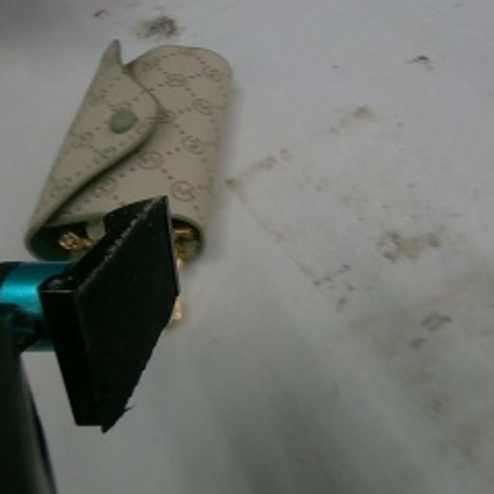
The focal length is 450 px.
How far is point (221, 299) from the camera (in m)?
0.15
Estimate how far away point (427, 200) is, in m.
0.17
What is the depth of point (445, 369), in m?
0.13
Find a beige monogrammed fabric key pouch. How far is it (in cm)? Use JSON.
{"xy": [138, 153], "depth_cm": 16.4}
